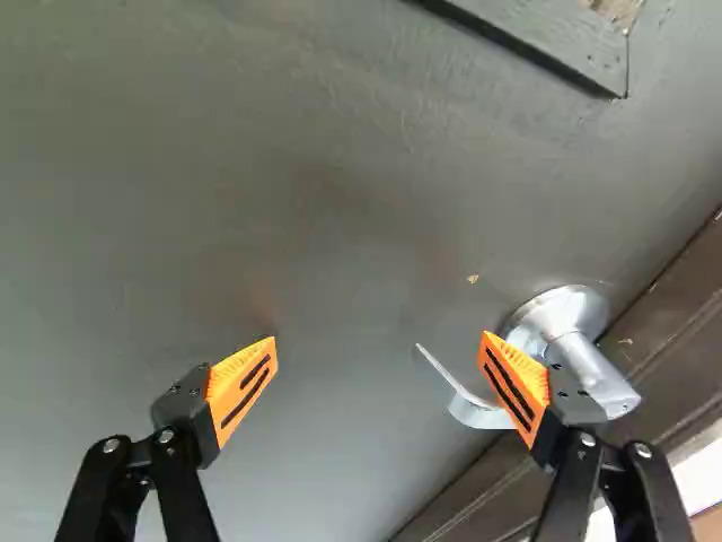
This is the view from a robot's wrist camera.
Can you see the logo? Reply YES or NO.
NO
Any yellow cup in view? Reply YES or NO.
NO
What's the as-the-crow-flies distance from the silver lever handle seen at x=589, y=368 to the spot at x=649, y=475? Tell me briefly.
It's about 99 millimetres.
